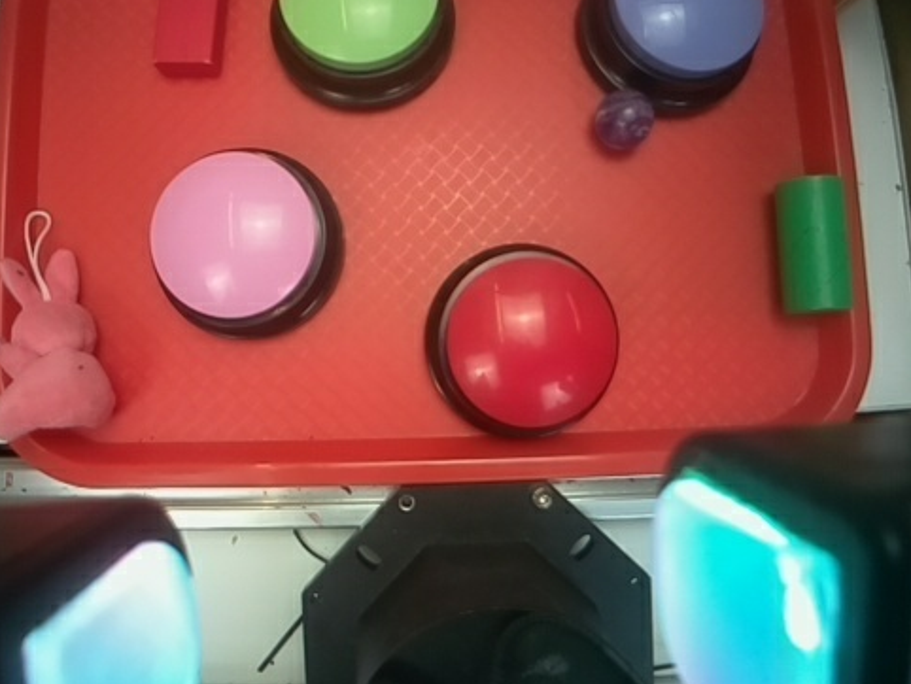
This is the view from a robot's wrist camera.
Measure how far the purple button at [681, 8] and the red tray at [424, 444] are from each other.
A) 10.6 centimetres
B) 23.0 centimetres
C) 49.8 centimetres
B
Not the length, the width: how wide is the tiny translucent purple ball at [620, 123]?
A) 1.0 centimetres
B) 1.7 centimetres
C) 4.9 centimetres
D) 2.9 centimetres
D
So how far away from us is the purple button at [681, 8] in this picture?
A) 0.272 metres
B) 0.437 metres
A
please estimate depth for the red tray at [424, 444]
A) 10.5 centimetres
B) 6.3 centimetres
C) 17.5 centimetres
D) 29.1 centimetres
D
